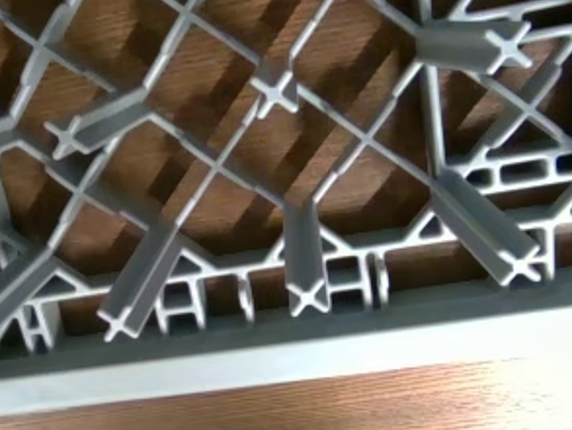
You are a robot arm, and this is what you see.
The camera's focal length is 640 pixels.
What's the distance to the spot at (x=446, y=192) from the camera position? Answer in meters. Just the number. 0.246
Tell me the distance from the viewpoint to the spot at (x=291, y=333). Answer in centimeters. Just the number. 26.0
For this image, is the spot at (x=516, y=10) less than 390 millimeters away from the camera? yep
